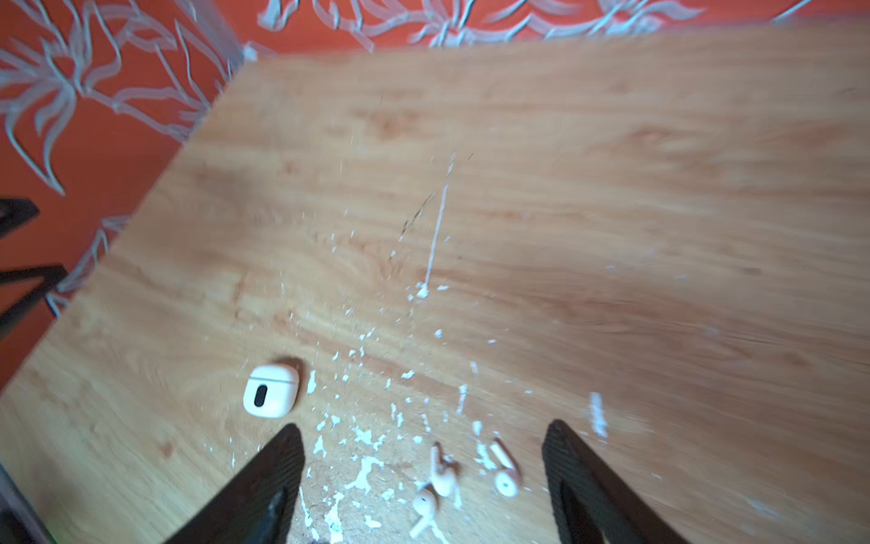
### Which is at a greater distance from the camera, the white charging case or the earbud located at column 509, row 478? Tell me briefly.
That would be the white charging case.

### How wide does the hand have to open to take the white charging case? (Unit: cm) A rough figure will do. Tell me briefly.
Probably around 5 cm.

